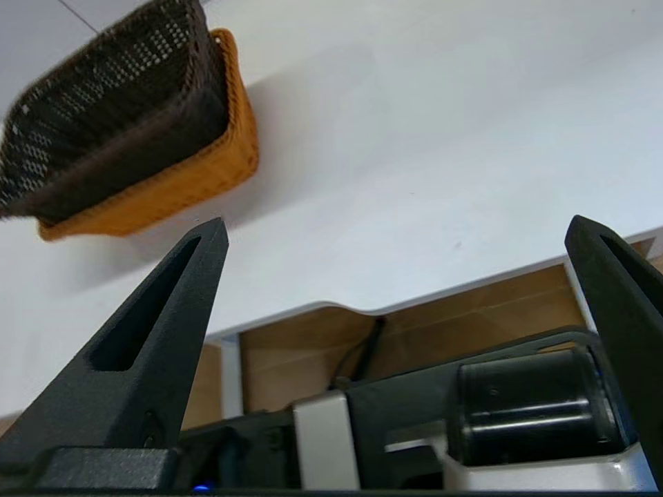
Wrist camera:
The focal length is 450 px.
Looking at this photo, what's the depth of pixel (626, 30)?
~40.9 cm
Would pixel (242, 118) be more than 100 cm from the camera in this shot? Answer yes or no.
no
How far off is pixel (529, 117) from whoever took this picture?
~41.7 cm
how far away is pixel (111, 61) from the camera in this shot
~58.0 cm
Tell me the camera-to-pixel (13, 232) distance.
~73.4 cm
